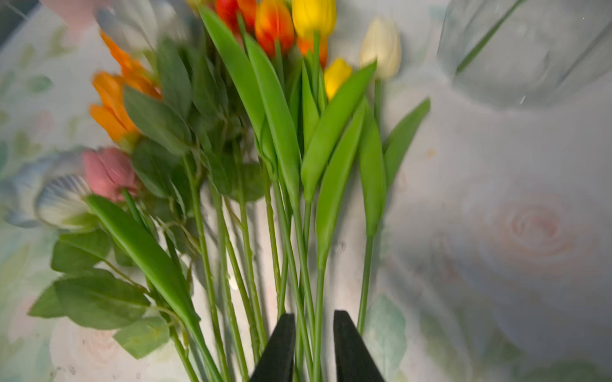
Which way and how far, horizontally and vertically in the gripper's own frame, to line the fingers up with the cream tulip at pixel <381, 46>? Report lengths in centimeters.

5.8 centimeters right, 11.3 centimeters up.

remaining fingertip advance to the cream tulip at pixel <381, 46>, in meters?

Around 0.149 meters.

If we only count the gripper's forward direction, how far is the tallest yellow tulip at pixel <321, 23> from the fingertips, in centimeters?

Around 14.7 centimeters.

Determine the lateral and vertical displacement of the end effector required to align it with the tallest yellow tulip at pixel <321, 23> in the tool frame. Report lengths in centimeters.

0.8 centimeters right, 12.8 centimeters up.

